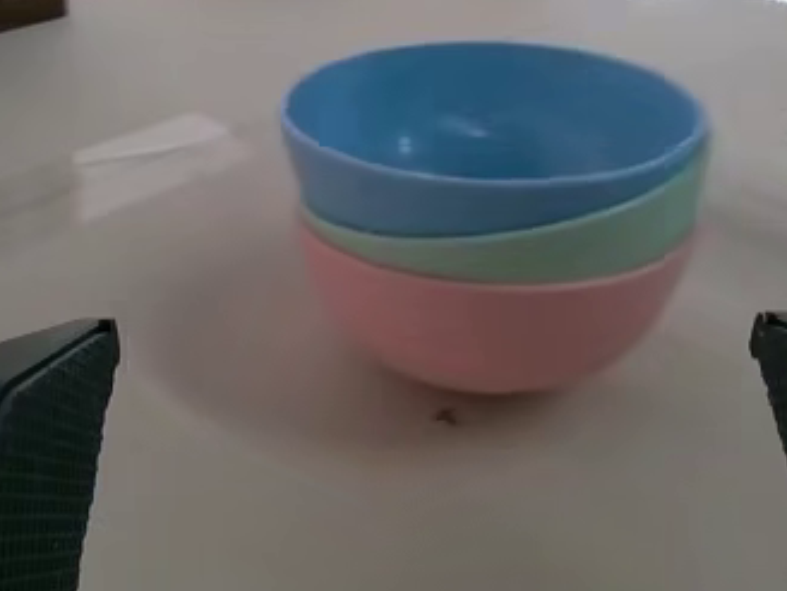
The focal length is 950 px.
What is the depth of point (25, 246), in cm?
36.7
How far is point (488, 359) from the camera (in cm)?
26.7
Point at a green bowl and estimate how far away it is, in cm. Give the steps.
Location: (622, 239)
Edge pixels: (361, 258), (700, 205)
Size in the image = √((700 - 361)² + (258 - 205)²) = 343 px
True size ≈ 9.8 cm
Depth = focal length × true size / size in the image = 950 × 9.8 / 343 = 27.1 cm
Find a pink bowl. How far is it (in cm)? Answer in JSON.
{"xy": [457, 335], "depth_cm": 26.5}
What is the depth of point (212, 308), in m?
0.339
